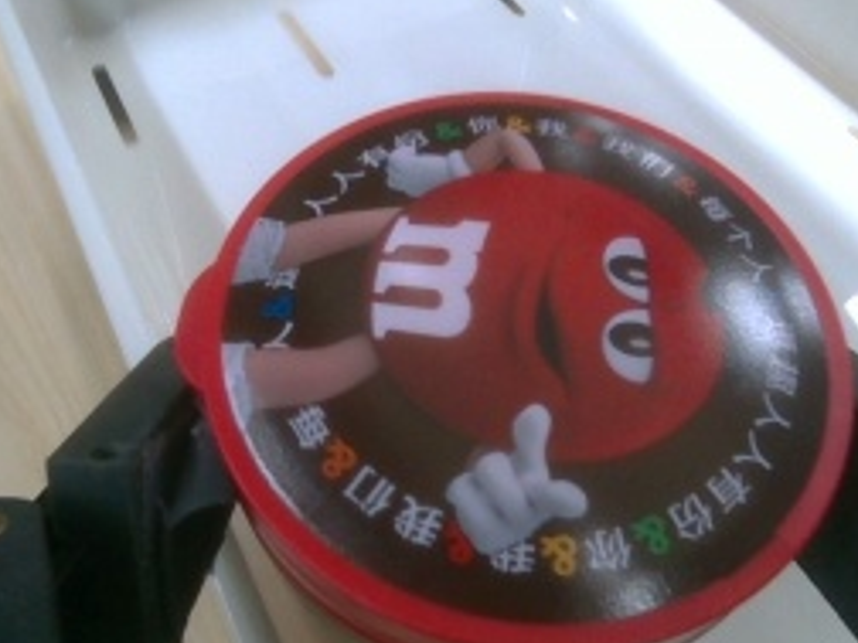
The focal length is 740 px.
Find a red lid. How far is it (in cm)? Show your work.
Location: (515, 355)
Edge pixels: (354, 127), (692, 634)
Span in pixels = sqrt((692 - 354)^2 + (634 - 127)^2) = 609 px
Physical span: about 6.5 cm
Depth = focal length * physical span / span in pixels = 740 * 6.5 / 609 = 7.9 cm
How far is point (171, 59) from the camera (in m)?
0.209
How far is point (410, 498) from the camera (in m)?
0.067
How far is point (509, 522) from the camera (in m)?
0.066
